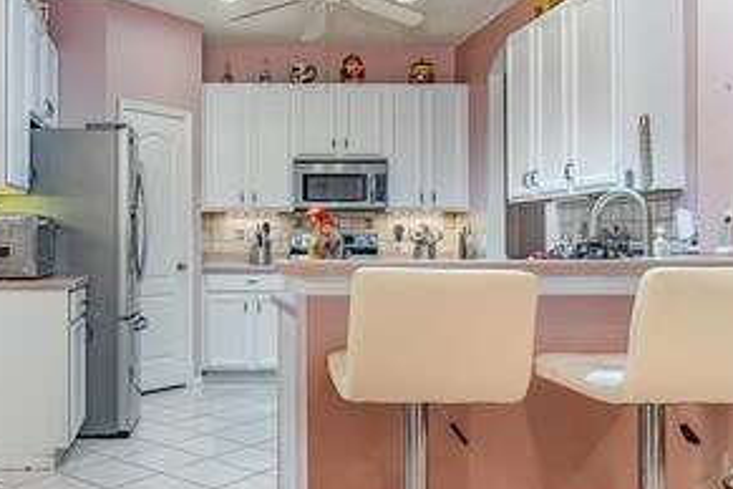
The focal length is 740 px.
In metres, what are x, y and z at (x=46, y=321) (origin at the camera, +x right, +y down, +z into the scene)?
(-1.55, 0.37, 3.33)

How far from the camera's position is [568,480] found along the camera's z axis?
7.48 feet

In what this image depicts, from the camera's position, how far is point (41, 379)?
10.9ft

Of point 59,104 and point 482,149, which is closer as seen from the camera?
point 59,104

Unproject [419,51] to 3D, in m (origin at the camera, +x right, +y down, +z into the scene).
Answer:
(0.40, -1.66, 6.62)

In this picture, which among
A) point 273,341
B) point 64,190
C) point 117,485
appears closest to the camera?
point 117,485

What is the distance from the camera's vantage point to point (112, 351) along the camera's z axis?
4005mm

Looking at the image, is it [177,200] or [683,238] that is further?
[177,200]

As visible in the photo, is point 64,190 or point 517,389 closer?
point 517,389

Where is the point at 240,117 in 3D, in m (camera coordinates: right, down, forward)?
(-1.05, -1.04, 5.96)

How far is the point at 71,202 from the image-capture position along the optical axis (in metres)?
3.95

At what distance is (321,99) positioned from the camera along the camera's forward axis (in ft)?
20.2

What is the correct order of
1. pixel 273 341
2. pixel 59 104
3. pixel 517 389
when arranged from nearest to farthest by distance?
pixel 517 389 < pixel 59 104 < pixel 273 341

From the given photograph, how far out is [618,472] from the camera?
90.8 inches

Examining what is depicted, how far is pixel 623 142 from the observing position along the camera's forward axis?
389 cm

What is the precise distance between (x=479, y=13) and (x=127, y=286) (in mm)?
3353

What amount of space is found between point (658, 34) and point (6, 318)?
3.33 meters

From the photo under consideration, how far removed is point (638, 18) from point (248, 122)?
3.11m

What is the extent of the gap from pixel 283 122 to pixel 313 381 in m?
4.26

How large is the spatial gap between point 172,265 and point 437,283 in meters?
3.89

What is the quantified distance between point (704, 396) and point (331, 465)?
0.92 metres

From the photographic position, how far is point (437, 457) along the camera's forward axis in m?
2.20

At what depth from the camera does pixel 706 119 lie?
341 cm
